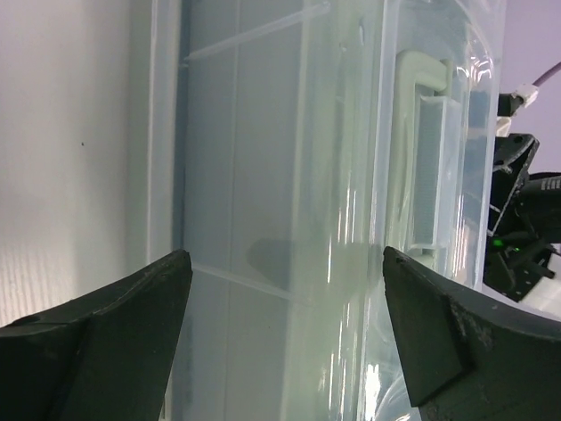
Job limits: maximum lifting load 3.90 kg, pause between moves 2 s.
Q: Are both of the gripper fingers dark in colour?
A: Yes, both gripper fingers are dark.
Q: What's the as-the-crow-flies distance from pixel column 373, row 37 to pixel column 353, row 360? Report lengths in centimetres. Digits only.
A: 13.1
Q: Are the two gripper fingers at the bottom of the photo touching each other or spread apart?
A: Spread apart
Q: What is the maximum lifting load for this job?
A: The maximum lifting load is 3.90 kg.
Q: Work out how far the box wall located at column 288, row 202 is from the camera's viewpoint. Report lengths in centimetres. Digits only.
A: 13.7
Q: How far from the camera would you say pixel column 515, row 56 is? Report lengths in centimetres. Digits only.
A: 73.9
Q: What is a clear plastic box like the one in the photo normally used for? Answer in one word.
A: Storage
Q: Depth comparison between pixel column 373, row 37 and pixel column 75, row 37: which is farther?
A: pixel column 75, row 37
